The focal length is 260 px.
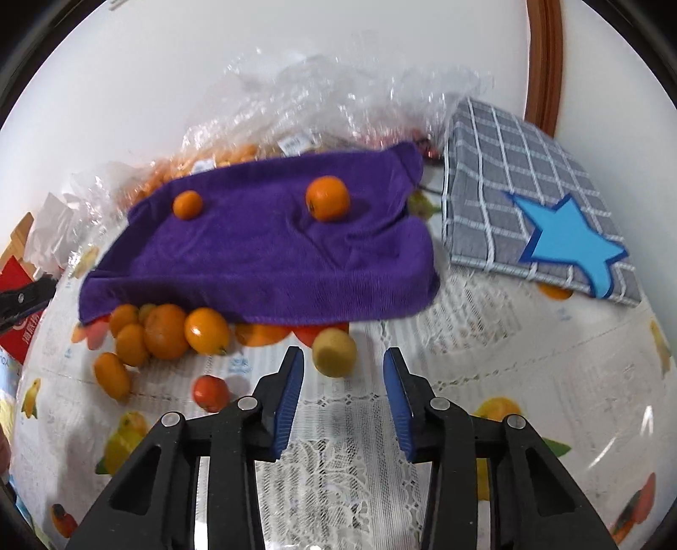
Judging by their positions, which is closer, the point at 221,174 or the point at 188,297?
the point at 188,297

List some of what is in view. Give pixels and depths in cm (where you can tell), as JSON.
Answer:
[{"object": "blue star", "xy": [568, 238]}, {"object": "yellow fruit", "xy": [334, 352], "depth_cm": 14.1}, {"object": "purple towel", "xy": [262, 254], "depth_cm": 22.1}, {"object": "small red fruit", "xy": [212, 392], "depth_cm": 12.9}, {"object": "red box", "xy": [17, 275]}]

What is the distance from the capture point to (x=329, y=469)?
114 millimetres

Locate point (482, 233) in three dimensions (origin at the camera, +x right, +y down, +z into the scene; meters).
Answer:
(0.115, -0.045, 0.191)

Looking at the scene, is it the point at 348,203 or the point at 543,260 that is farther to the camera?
the point at 348,203

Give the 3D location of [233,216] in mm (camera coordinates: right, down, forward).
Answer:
(-124, -81, 269)

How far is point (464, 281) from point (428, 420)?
140mm

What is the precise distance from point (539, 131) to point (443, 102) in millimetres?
198

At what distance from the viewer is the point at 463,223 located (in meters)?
0.199

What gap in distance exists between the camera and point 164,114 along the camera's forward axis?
13.28 inches

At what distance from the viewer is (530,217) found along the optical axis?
0.672 ft

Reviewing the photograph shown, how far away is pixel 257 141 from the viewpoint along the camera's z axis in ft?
1.162

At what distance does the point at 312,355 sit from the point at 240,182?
0.260m

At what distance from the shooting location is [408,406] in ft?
0.252

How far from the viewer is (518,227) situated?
19.6cm

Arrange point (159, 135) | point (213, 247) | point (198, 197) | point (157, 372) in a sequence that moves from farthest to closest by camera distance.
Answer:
point (159, 135)
point (198, 197)
point (213, 247)
point (157, 372)

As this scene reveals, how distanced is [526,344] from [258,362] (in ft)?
0.607

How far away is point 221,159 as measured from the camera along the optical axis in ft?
1.092
